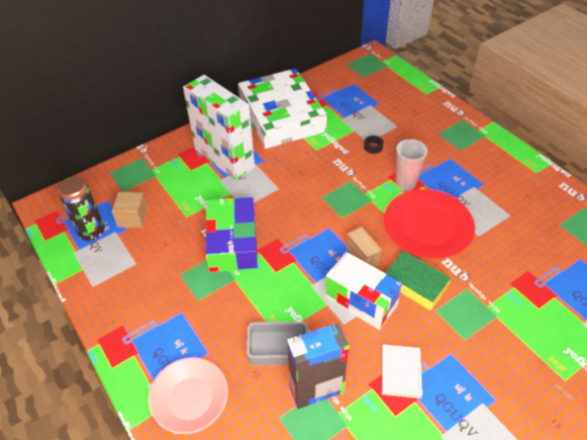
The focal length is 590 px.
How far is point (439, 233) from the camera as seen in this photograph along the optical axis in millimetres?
1299

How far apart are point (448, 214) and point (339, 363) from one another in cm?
51.5

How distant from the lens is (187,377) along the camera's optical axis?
3.572ft

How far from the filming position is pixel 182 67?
151.9 centimetres

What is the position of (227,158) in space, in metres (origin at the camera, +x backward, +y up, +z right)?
(-1.377, 0.146, -0.155)

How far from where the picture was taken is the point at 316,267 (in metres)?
1.250

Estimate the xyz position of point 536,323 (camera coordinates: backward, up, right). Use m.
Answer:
(-1.158, -0.200, 0.473)

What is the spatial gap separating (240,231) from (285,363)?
0.967 ft

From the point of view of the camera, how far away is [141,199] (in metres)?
1.312

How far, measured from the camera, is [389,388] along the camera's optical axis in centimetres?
107.3

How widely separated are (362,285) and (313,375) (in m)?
0.225

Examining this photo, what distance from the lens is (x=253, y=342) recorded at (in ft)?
3.726

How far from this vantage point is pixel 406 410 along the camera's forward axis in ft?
3.448

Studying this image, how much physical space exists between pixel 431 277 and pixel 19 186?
102.5cm

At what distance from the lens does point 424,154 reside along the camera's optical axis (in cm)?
132.1

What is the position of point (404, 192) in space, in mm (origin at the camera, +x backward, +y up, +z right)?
(-1362, 63, 257)

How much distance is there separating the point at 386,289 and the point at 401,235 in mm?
206

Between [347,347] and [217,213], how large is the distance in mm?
468
